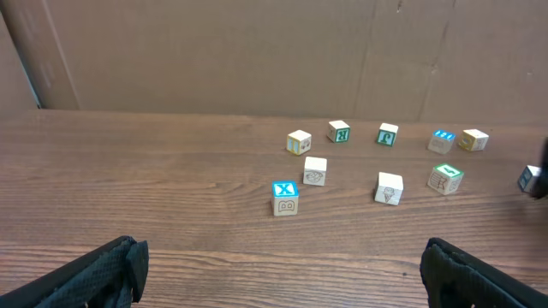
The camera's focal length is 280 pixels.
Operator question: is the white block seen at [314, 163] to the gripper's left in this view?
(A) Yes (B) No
B
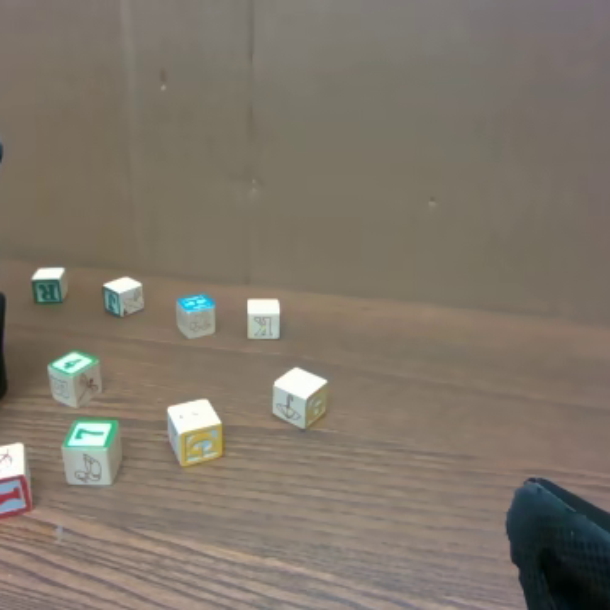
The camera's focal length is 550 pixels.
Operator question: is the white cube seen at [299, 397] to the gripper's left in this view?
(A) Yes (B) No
B
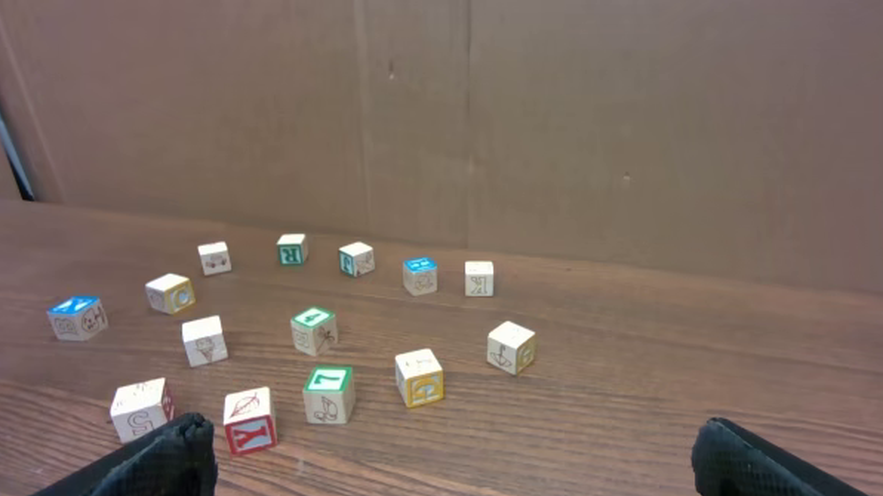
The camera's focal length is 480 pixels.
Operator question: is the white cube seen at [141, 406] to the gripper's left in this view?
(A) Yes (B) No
A
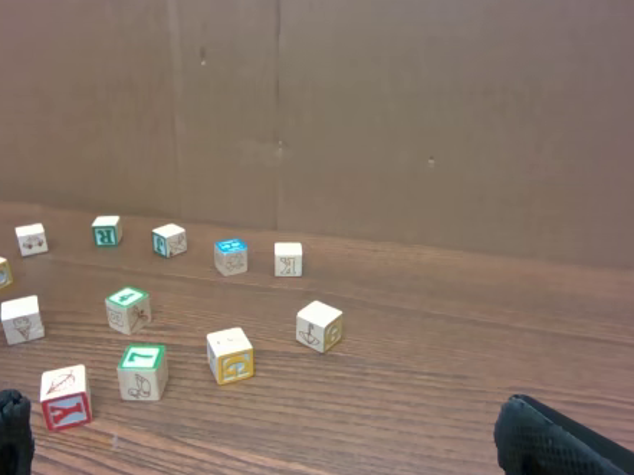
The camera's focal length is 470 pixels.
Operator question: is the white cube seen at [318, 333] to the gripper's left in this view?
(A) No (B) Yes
A
